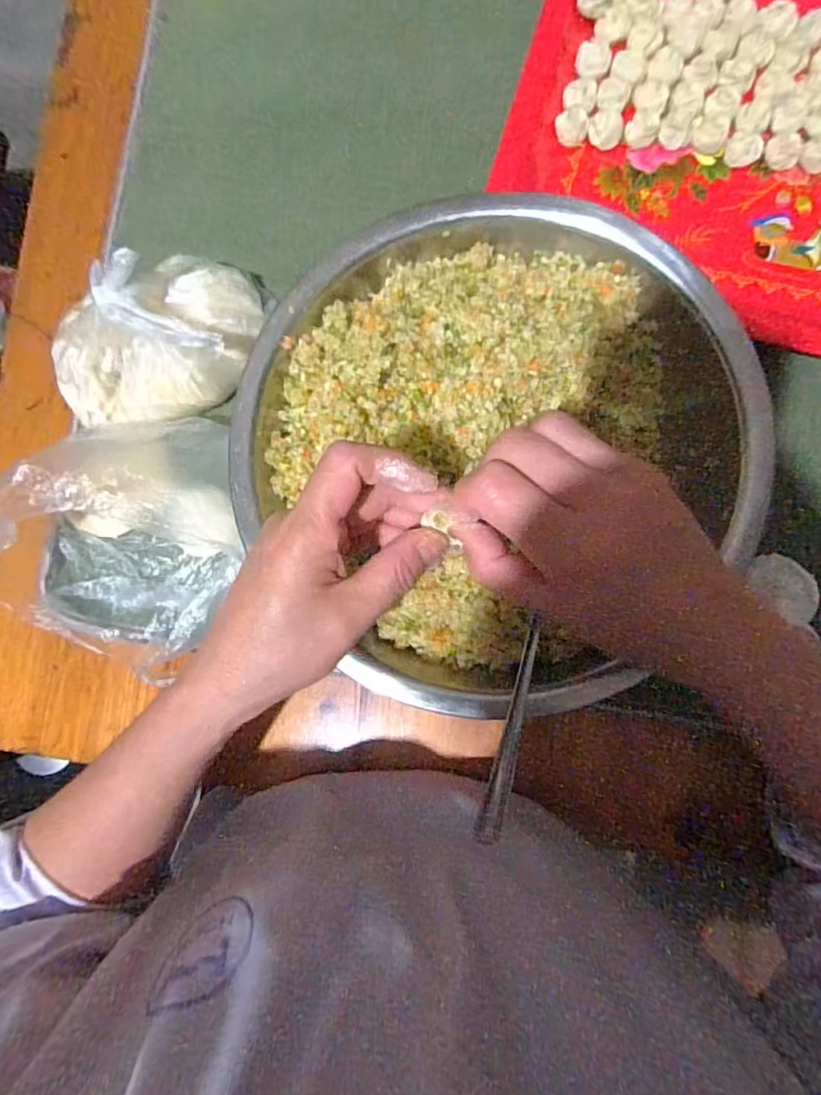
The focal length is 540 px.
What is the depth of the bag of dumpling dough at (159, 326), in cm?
36.3
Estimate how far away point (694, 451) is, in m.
0.28
